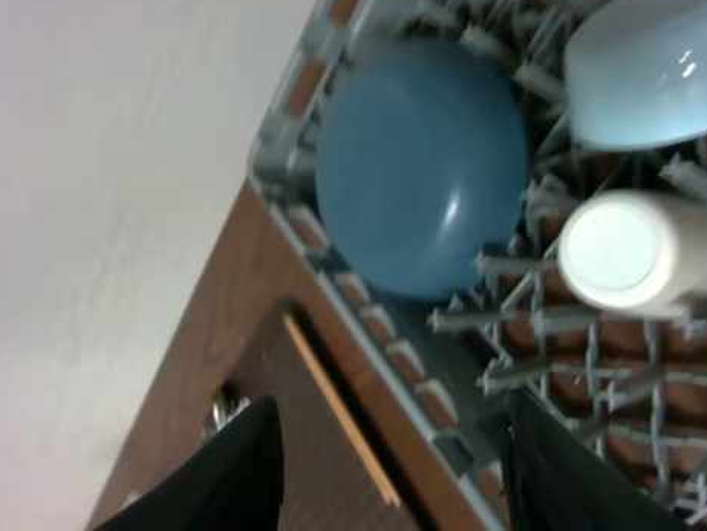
Operator: How far are you from the light blue bowl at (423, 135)? Measure from the fingertips.
Robot: About 25.1 centimeters from the light blue bowl.
